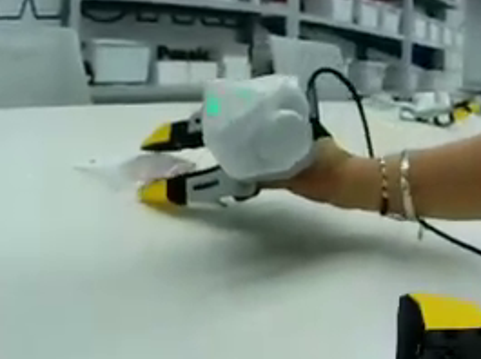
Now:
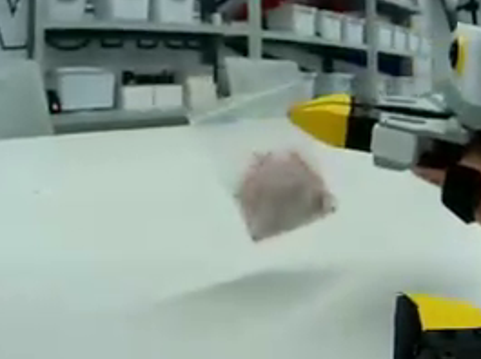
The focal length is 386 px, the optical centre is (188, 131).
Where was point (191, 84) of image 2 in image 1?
[226, 62]
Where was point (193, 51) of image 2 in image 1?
[229, 29]
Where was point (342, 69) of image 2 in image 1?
[376, 58]
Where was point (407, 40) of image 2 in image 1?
[441, 33]
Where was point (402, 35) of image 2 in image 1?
[436, 28]
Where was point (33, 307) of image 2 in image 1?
[114, 296]
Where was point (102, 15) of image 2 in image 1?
out of view
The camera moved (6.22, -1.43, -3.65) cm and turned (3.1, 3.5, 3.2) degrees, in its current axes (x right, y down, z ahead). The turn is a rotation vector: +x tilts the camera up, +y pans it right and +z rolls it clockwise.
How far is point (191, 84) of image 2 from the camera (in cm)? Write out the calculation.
Match in image 1: (226, 62)
Lens distortion: small
Corrected for the turn = (226, 62) rotated by (-3.1, -3.5, -3.2) degrees = (199, 82)
Disparity in x = 199 − 191 = 8 px, too small to triangulate
Depth ≈ 292.8 cm
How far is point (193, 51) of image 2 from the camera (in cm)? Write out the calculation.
Match in image 1: (229, 29)
Lens distortion: small
Corrected for the turn = (229, 29) rotated by (-3.1, -3.5, -3.2) degrees = (200, 50)
Disparity in x = 200 − 193 = 7 px, too small to triangulate
Depth ≈ 335.4 cm
